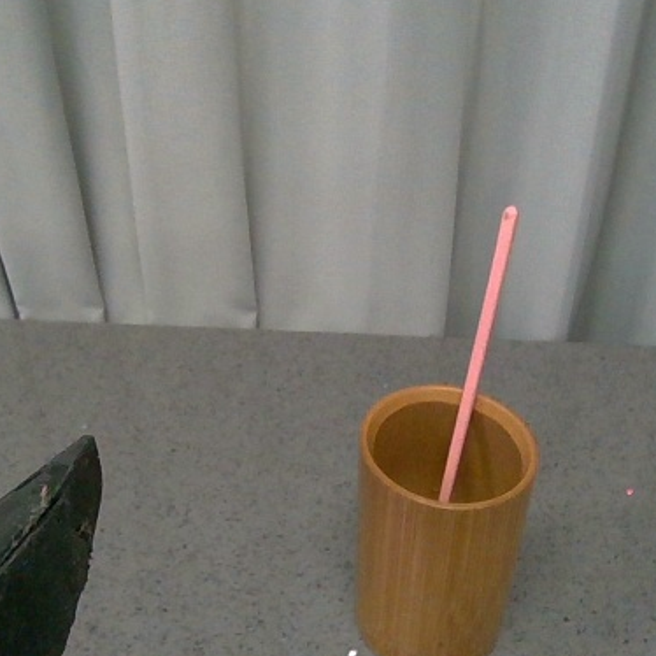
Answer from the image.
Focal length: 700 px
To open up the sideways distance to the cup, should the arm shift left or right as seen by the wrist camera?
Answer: Left.
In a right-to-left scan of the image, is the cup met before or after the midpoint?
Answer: Before.
